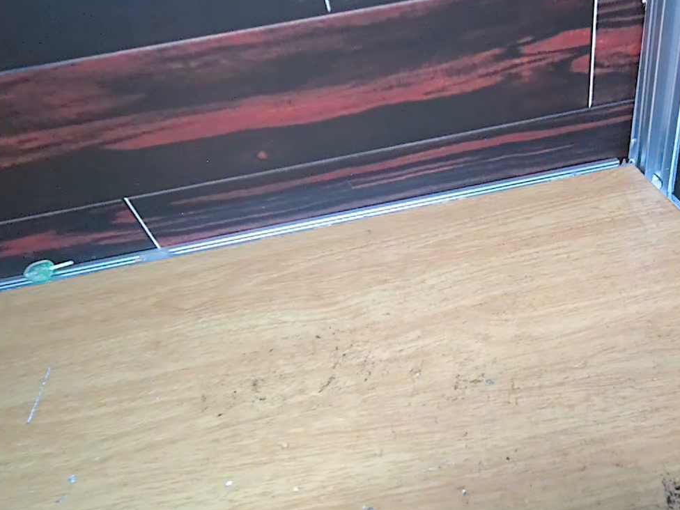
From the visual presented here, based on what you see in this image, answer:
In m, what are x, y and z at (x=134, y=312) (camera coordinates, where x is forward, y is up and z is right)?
(0.421, -0.044, -0.151)

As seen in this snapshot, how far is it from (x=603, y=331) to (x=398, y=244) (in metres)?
0.185

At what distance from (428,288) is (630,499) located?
191mm

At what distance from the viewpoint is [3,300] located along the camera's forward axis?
494mm

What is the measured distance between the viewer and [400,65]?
420mm

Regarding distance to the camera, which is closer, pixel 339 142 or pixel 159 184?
pixel 339 142

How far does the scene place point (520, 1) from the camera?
1.260 ft

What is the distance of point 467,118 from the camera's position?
1.435 feet

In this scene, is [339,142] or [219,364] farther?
[339,142]

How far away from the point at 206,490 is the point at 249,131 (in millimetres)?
297

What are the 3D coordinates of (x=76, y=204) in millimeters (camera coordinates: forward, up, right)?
(515, 39, -227)

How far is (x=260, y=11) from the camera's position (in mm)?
411

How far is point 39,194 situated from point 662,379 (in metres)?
0.530

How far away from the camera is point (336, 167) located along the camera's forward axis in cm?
47.4

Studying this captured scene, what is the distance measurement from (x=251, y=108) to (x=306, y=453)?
297mm

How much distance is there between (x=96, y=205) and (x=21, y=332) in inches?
4.90

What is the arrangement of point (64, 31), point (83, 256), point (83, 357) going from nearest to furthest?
point (83, 357) < point (64, 31) < point (83, 256)

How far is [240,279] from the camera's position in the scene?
41.8 cm

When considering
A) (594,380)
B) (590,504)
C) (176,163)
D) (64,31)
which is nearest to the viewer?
(590,504)

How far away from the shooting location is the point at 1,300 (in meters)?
0.494

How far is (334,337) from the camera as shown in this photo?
324 millimetres

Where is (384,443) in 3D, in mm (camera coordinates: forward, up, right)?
(240, -92, 24)

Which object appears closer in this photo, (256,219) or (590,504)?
(590,504)
